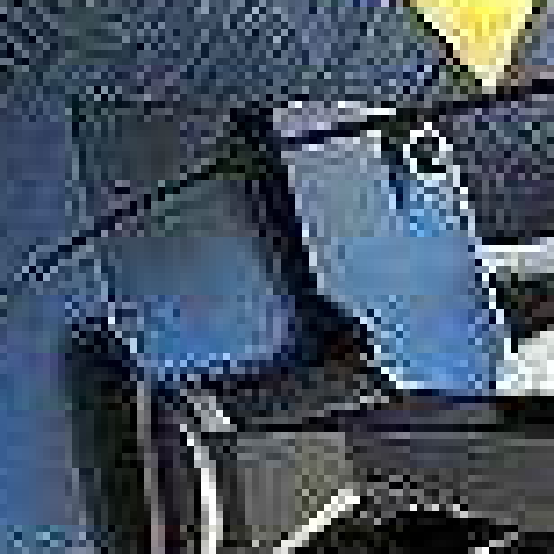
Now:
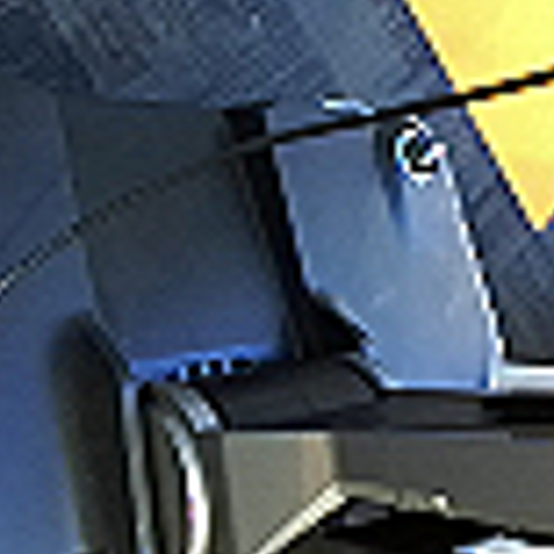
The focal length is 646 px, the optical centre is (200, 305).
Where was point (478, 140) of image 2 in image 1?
[413, 12]
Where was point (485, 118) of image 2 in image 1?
out of view
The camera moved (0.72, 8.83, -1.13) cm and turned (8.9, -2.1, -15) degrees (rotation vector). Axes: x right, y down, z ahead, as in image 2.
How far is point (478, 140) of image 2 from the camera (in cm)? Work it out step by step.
In image 1: (413, 12)
Lens distortion: small
Without the rotation = (413, 12) rotated by (-8.9, 2.1, 15) degrees = (482, 186)
Disparity in y = 186 - 140 = 46 px
Pixels from centre = 186 - 305 = -119 px
Depth = (focal length × move down - pixels from centre × move ahead) / disparity = (646 × 8.83 - (-119) × (-1.13)) / 46 = (5704.18 - 134.47) / 46 = 5569.71 / 46 = 121.1 cm
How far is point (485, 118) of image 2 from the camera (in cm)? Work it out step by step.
In image 1: out of view, so can't triangulate
Depth ≈ 120.5 cm
